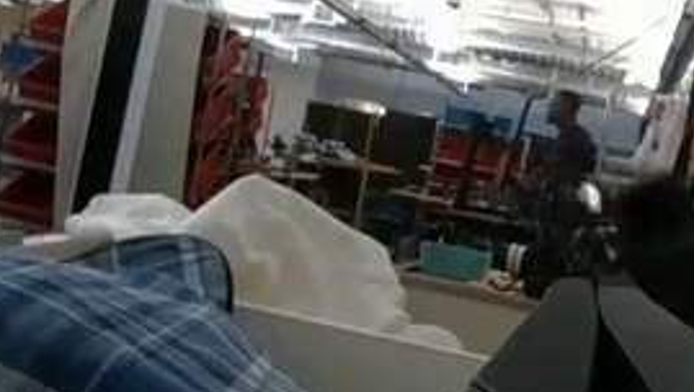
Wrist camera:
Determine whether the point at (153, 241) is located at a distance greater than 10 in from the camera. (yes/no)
yes
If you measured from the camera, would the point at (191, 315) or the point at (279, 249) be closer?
the point at (191, 315)
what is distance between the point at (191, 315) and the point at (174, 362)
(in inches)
1.8 in
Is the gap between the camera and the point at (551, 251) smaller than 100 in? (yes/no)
yes
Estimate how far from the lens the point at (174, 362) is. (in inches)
9.8 in
